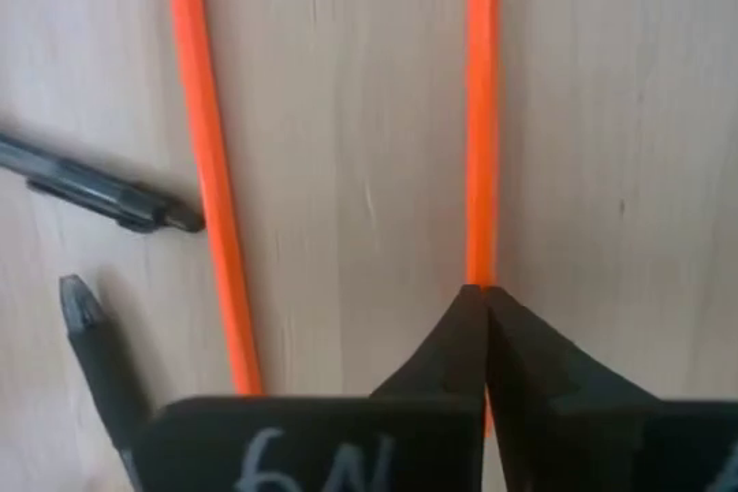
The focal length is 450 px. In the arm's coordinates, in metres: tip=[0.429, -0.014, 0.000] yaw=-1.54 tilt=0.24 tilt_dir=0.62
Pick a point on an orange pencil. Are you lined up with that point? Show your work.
Orange pencil: at (189, 22)
Where the gripper would land: (480, 307)
Gap right in the image ≈ -0.071 m
Gap up in the image ≈ 0.071 m
Image right, in the arm's axes = (cos(yaw), sin(yaw)) = (cos(-1.54), sin(-1.54)) = (0.031, -1.000)
Image up, in the arm's axes = (-sin(yaw), cos(yaw)) = (1.000, 0.031)
Move = gap right × image right + gap up × image up = -0.071 × (0.031, -1.000) + 0.071 × (1.000, 0.031) = (0.069, 0.073) m
New position = tip + move = (0.429, -0.014) + (0.069, 0.073) = (0.498, 0.059) m
Distance to move = √(0.069² + 0.073²) = 0.100 m
Lined up (within 0.02 m)? 0.100 ≥ 0.02, so no
